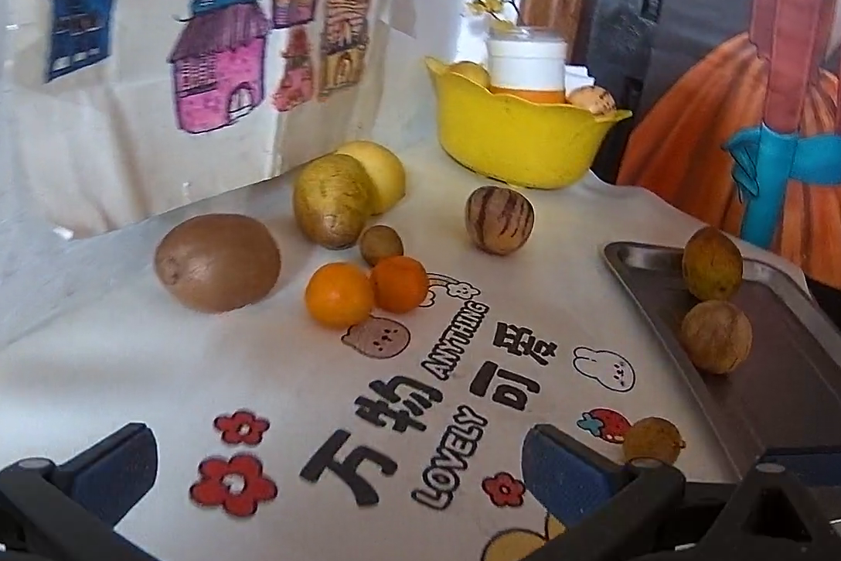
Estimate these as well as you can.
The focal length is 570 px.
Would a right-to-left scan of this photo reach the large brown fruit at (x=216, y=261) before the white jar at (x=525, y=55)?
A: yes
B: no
B: no
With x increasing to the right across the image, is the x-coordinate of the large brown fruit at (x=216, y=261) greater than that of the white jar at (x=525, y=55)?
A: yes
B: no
B: no
